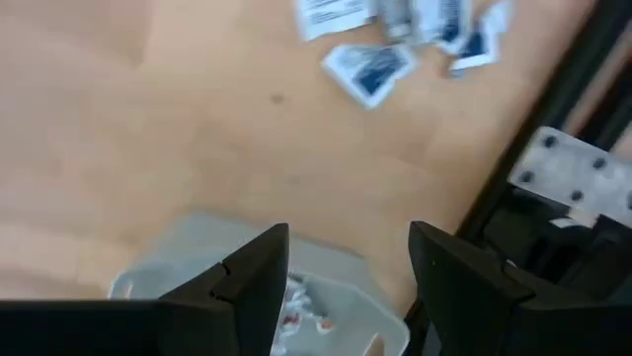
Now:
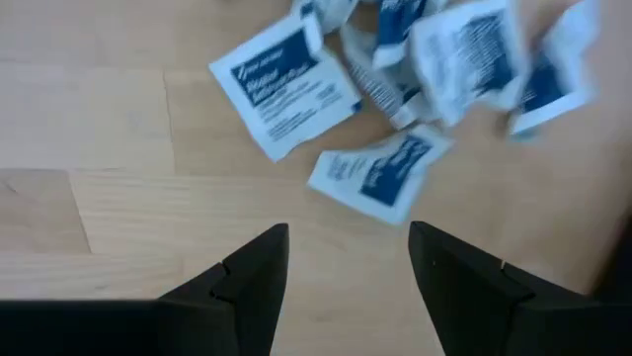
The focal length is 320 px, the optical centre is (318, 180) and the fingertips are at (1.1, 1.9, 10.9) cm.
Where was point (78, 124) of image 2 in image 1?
out of view
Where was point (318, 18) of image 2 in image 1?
out of view
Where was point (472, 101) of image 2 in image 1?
[436, 38]
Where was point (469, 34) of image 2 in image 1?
out of view
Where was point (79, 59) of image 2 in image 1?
out of view
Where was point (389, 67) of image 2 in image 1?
out of view
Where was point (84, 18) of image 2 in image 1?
out of view
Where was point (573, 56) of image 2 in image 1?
[492, 33]
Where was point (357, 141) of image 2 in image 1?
[363, 44]
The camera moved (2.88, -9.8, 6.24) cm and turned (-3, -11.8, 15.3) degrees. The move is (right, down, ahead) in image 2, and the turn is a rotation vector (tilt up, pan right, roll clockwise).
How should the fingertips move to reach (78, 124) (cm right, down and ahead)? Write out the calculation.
Match in image 1: out of view, so can't triangulate
Estimated depth ~ 13.8 cm
Right of the camera ~ -10.5 cm
Down from the camera ~ -2.4 cm
From the fingertips = (right, down, depth) - fingertips = (-10.5, -2.4, 13.8) - (1.1, 1.9, 10.9) = (-11.6, -4.3, 2.9) cm
Would the fingertips close on that exact spot? no
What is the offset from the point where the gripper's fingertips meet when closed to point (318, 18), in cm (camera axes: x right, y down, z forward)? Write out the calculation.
Match in image 1: out of view, so can't triangulate
Estimated depth ~ 11.9 cm
Right of the camera = (x - centre x) * depth / focal length = (318 - 318) * 11.9 / 320 = 0.0 cm
Down from the camera = (y - centre y) * depth / focal length = (18 - 180) * 11.9 / 320 = -6.0 cm
From the fingertips = (right, down, depth) - fingertips = (0.0, -6.0, 11.9) - (1.1, 1.9, 10.9) = (-1.1, -7.9, 1.0) cm
Would the fingertips close on that exact spot? no
